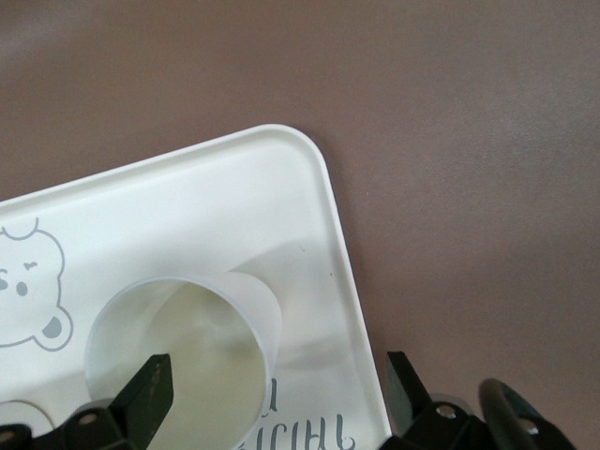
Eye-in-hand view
Q: I need the offset from my fingertips to the tray at 242,202 along my own left/right, up/down and forward/back axes. Measure in cm. Count left and down and forward as positive.
A: 2.5, -6.7, 6.7
Q: left/right distance from the fingertips to the cup at 216,322
Measure in cm. Positive means left.
A: 4.1
Q: After going 10 centimetres forward, am I still short of the cup at 216,322? (Y/N)
A: N.
